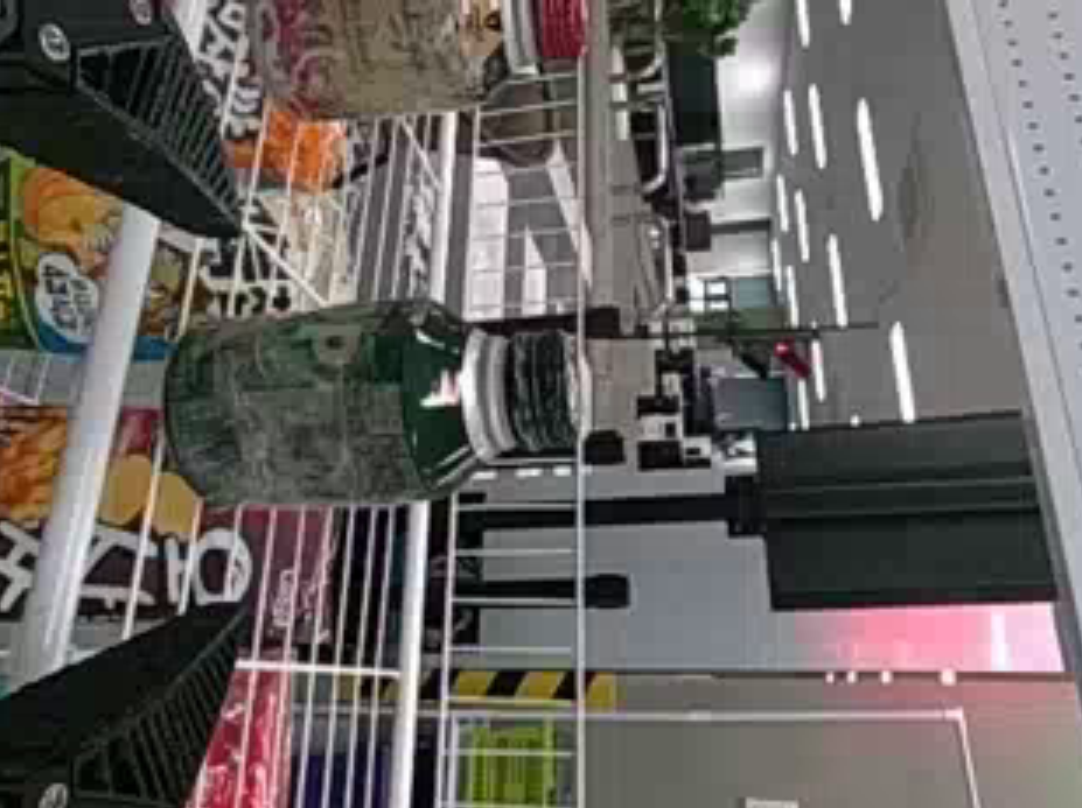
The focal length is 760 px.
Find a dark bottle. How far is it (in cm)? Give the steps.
Pixel: (344, 404)
Endpoints: (165, 406), (582, 398)
Apparent span = sqrt((582 - 165)^2 + (406 - 398)^2) = 417 px
True span: about 13.3 cm
Distance from the camera = focal length * true span / apparent span = 760 * 13.3 / 417 = 24.2 cm
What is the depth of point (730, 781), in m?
1.836
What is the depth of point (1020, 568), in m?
1.290
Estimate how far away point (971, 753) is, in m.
1.752
